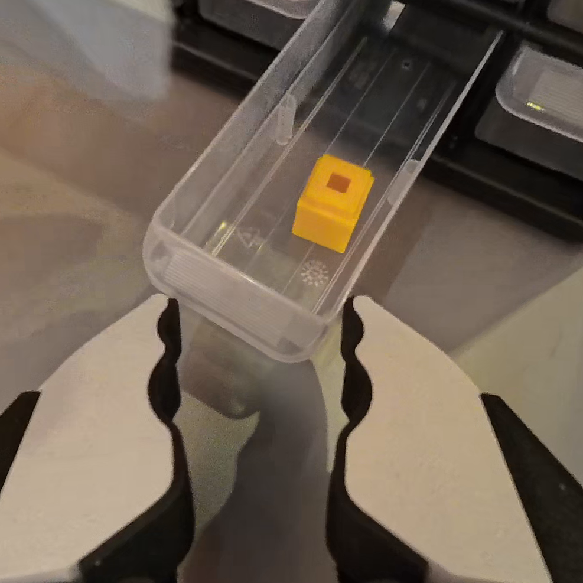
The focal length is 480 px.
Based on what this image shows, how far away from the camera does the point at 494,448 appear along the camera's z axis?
0.262ft

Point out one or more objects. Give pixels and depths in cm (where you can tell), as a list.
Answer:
- small yellow cube (333, 202): 15.4 cm
- clear drawer (287, 212)

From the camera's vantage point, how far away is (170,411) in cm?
10.0

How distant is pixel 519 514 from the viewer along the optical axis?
2.69 inches

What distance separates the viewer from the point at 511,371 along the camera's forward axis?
6.94 inches

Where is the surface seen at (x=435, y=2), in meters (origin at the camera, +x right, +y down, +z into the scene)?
(0.044, -0.088, 0.160)

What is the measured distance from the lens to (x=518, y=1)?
0.511 feet

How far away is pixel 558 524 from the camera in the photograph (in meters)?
0.067

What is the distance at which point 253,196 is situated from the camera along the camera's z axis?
0.573 ft

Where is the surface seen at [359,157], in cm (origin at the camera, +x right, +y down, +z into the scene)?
(2.5, -4.9, 18.8)

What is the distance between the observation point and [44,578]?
5.5cm
